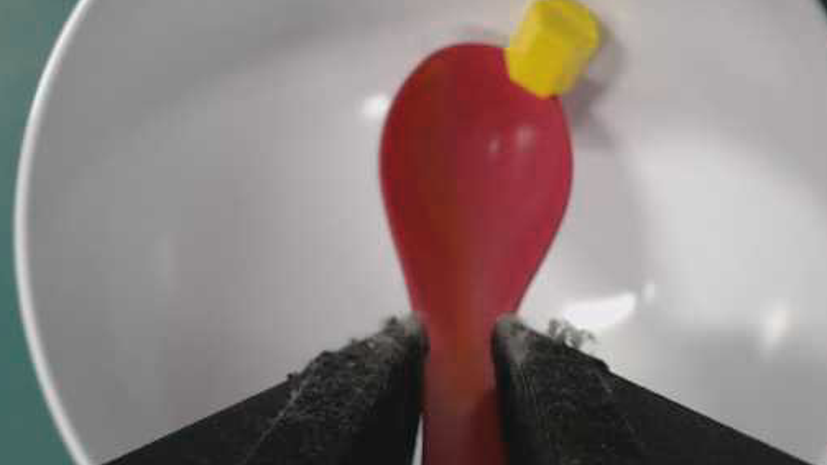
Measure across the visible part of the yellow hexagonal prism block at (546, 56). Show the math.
True size ≈ 2.1 cm
Edges: (528, 90), (578, 1)
Size in the image = √((578 - 528)² + (90 - 1)²) = 102 px
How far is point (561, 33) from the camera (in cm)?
19.6
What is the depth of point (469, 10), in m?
0.23
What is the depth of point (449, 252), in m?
0.18
